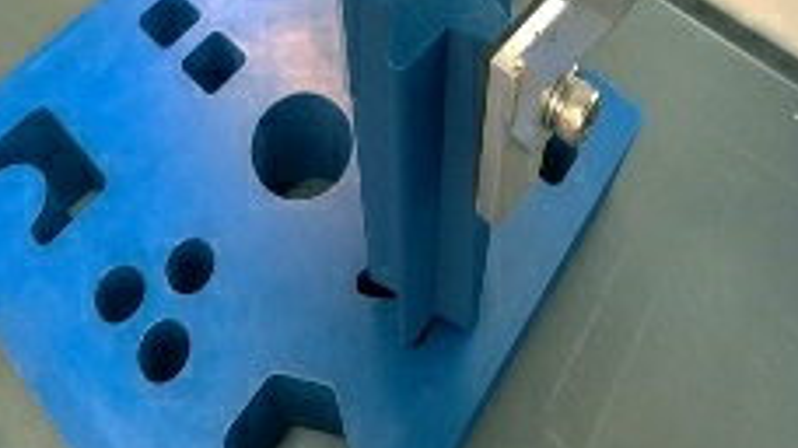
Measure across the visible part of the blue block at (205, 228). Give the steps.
Real size ~ 23.6 cm
Edges: (1, 80), (474, 423)
Size in pixels = sqrt((474 - 1)**2 + (423 - 80)**2) = 584 px
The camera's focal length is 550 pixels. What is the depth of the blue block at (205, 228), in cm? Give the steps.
Distance from the camera = focal length * real size / size in pixels = 550 * 23.6 / 584 = 22.2 cm
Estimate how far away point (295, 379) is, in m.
0.196
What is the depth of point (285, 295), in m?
0.208
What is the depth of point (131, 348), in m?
0.198
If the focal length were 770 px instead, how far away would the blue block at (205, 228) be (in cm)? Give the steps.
Distance from the camera = focal length * real size / size in pixels = 770 * 23.6 / 584 = 31.1 cm
